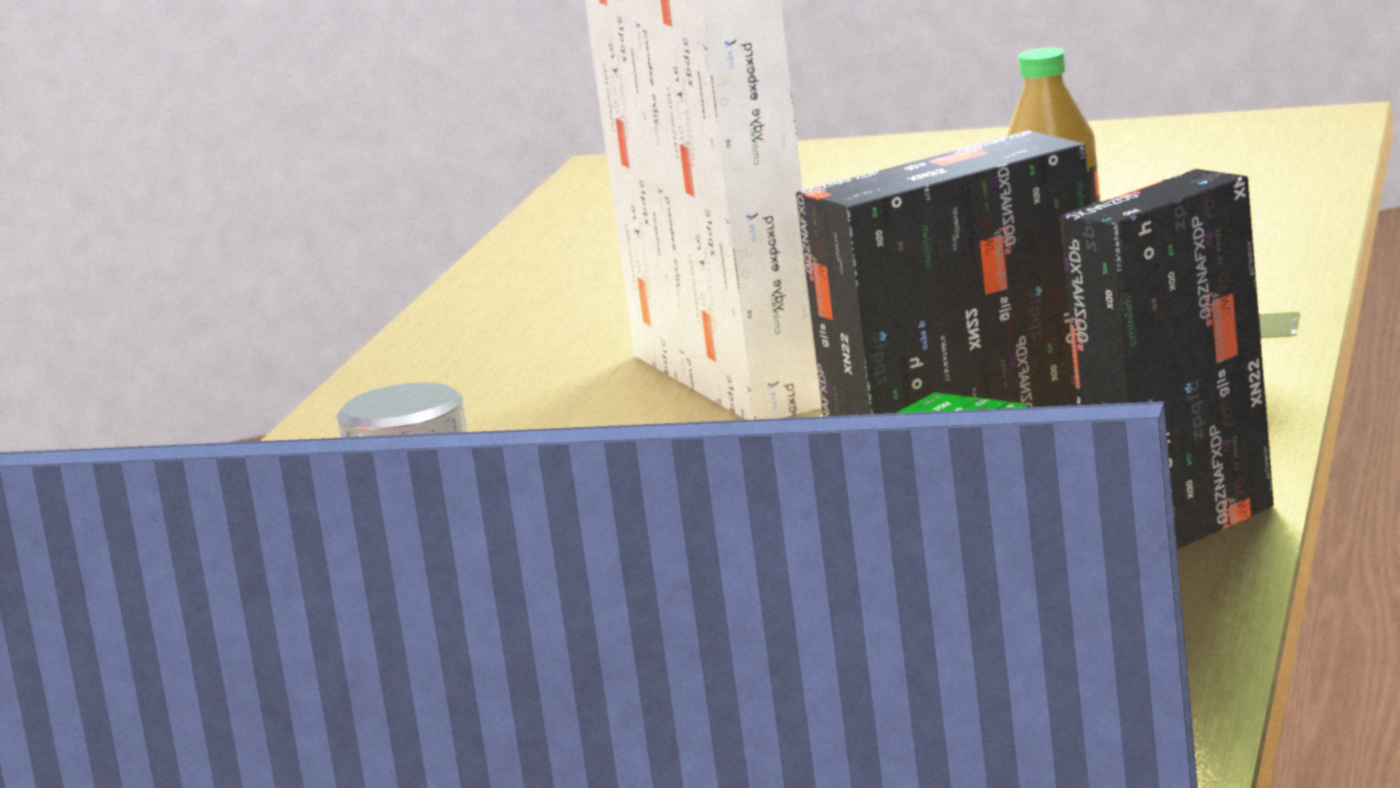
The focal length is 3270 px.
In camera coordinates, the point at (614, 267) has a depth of 2.56 metres.
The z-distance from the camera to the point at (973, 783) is 1.24 metres.
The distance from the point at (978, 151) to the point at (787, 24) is 3.26 metres.
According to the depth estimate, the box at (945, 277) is 1.92 metres from the camera.
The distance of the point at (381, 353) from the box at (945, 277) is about 0.62 metres.
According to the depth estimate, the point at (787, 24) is 5.20 metres from the camera.
